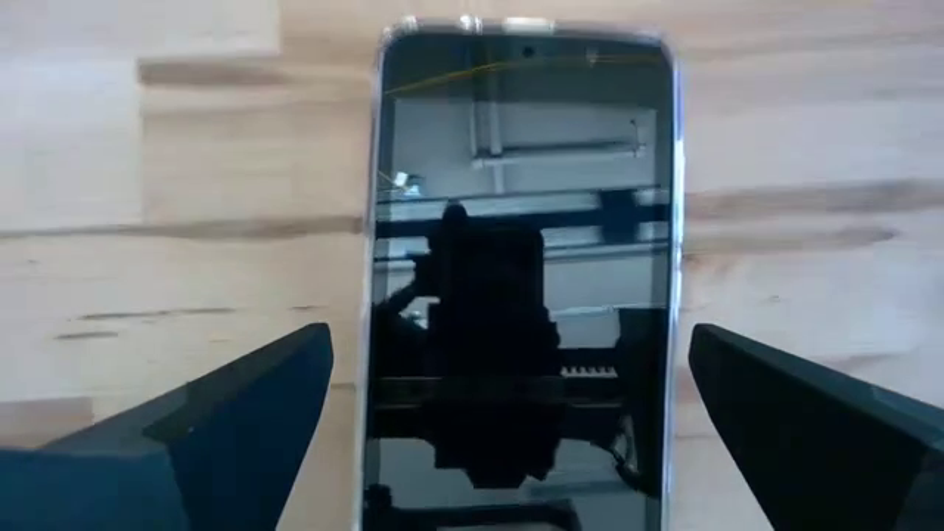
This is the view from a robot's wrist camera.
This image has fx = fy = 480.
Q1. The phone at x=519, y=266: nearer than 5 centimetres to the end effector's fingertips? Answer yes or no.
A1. Yes

